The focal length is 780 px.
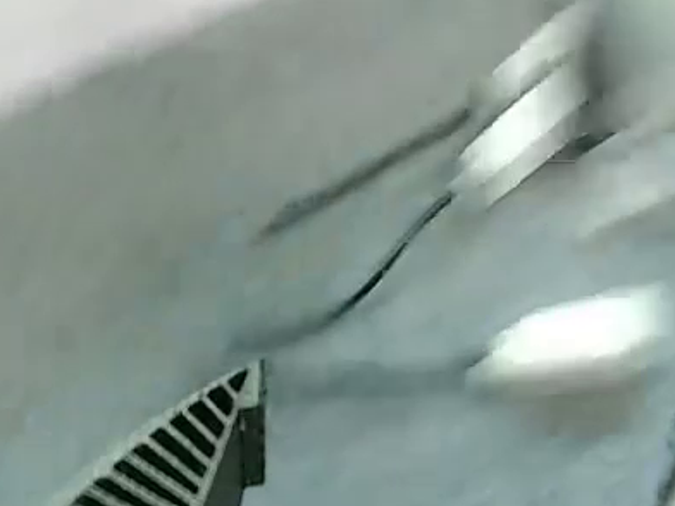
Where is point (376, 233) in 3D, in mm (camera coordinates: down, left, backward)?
(-9, -18, -362)

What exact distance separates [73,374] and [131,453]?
26.8cm

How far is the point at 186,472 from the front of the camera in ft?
0.329

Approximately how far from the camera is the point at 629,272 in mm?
322

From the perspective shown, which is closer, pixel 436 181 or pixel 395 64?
pixel 436 181

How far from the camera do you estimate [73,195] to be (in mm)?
421

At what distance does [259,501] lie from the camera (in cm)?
29.7

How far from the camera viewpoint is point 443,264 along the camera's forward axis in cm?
34.4

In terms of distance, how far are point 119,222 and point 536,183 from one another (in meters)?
0.209

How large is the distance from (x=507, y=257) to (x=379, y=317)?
61 millimetres

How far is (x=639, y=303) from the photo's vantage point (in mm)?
314

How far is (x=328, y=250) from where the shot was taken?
0.361 meters

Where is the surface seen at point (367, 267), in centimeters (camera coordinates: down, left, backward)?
(0.7, -1.4, -35.1)

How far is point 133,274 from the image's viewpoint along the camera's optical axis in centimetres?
37.9

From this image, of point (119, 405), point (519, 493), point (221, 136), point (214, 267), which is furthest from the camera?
point (221, 136)

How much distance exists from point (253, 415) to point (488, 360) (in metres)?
0.210

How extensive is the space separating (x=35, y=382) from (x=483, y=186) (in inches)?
8.79

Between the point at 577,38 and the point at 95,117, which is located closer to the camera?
the point at 577,38

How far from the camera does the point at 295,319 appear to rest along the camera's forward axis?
0.343m

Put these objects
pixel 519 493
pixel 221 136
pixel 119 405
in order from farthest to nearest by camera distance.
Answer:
pixel 221 136, pixel 119 405, pixel 519 493

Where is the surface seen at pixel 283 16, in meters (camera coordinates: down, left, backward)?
(-0.143, 0.033, -0.472)

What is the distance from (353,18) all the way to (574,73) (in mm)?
142

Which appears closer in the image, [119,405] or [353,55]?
[119,405]
